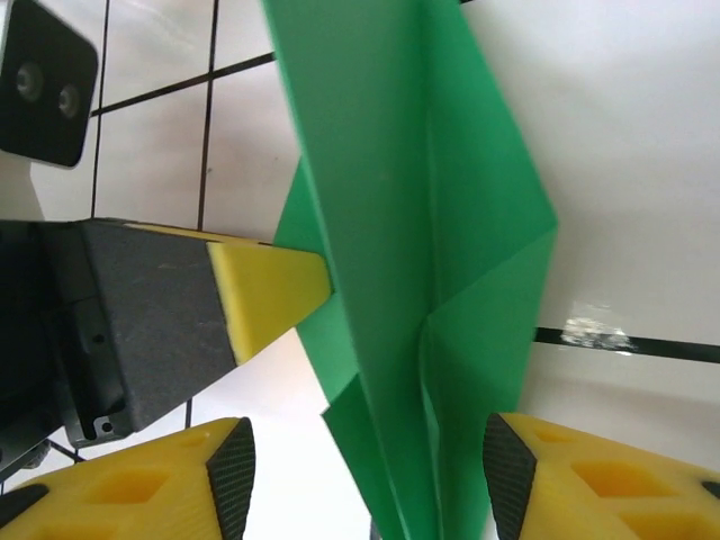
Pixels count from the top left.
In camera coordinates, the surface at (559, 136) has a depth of 4.7 inches.
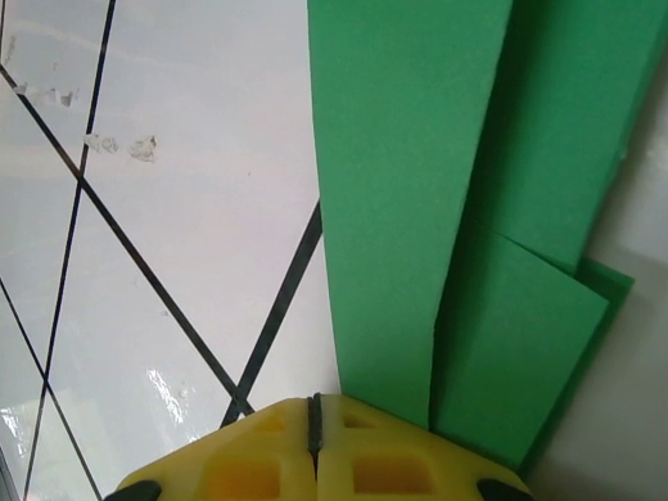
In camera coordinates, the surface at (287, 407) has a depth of 3.4 inches.
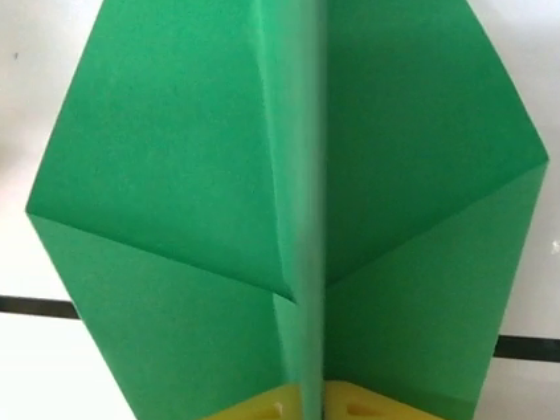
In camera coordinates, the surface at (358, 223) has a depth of 3.7 inches.
